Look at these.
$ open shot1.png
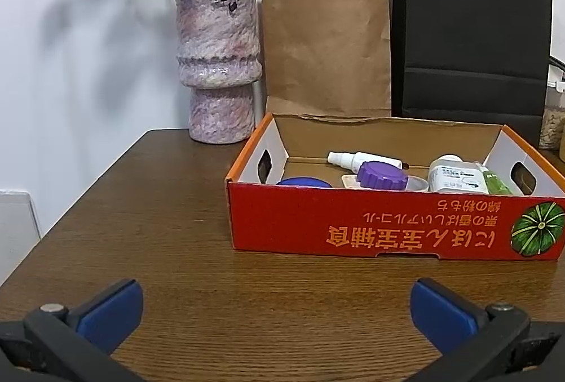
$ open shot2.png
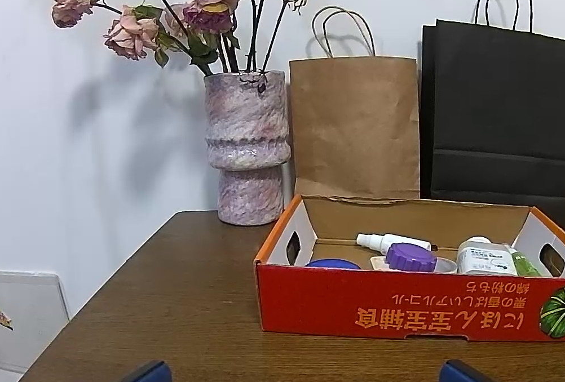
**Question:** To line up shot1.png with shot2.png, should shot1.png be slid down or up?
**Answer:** Down

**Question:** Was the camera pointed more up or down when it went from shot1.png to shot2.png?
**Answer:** Up

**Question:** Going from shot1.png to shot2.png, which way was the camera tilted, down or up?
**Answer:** Up

